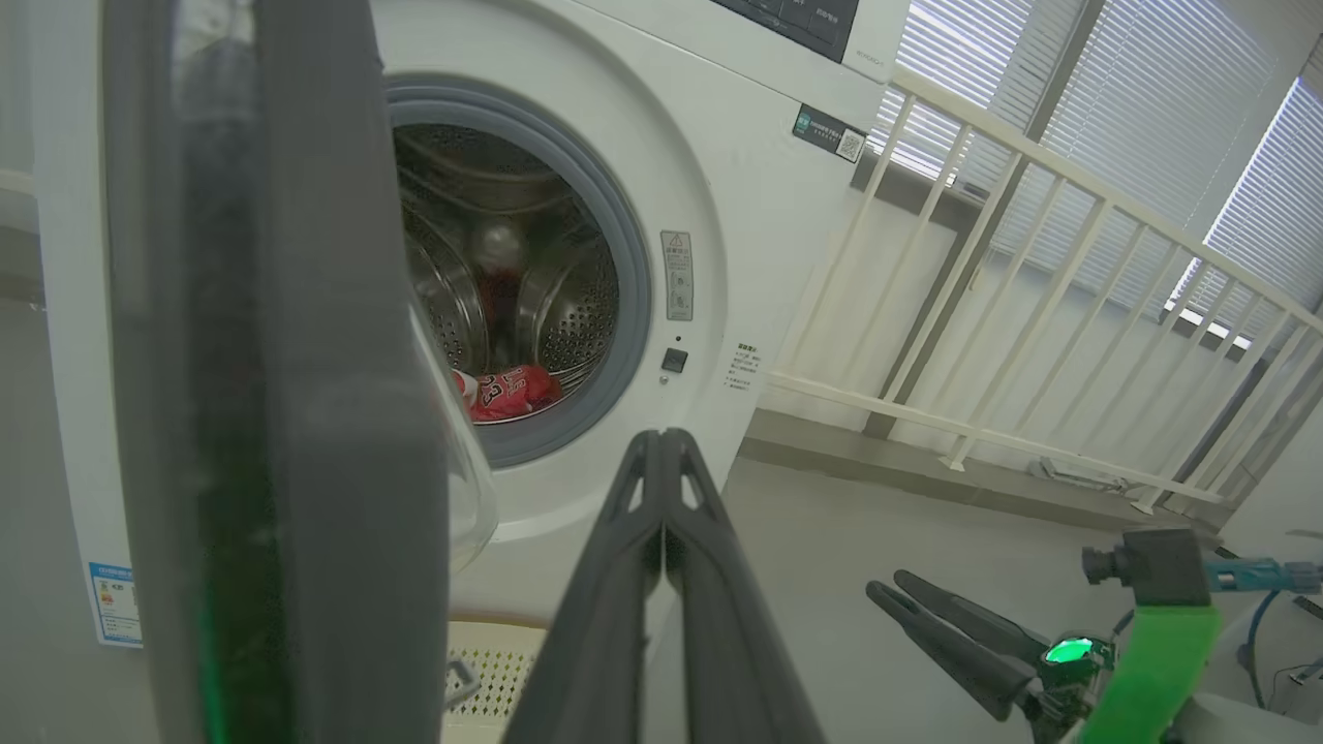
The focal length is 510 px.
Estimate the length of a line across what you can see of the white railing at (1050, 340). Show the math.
True span ~ 85.4 cm
Edges: (1002, 445), (1120, 191)
Span in pixels = sqrt((1120 - 1002)**2 + (445 - 191)**2) = 280 px
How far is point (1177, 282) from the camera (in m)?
1.606
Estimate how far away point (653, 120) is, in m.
0.388
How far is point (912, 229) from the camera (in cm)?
146.1
